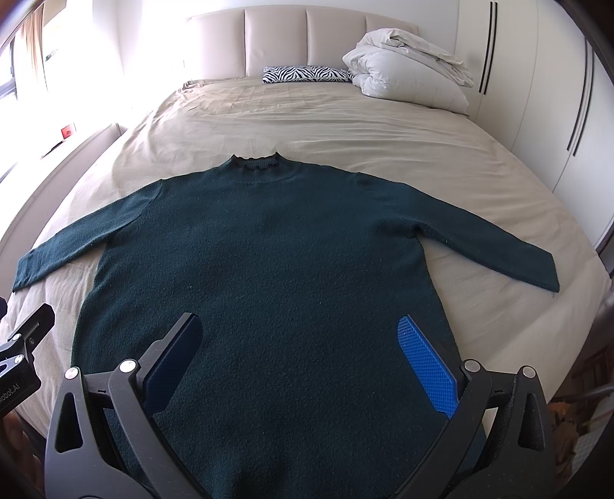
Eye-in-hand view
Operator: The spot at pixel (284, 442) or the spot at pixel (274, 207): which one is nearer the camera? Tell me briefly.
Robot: Going with the spot at pixel (284, 442).
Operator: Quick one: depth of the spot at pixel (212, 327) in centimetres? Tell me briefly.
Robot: I'd say 22.9 centimeters.
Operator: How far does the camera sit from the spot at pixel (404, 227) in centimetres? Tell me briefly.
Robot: 34.3 centimeters or so.
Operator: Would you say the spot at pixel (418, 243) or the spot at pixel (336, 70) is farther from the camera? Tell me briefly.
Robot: The spot at pixel (336, 70) sits farther back.
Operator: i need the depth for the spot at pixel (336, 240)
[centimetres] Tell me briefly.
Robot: Estimated at 32.6 centimeters.
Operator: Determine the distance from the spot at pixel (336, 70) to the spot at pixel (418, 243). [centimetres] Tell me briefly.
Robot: The distance is about 167.5 centimeters.
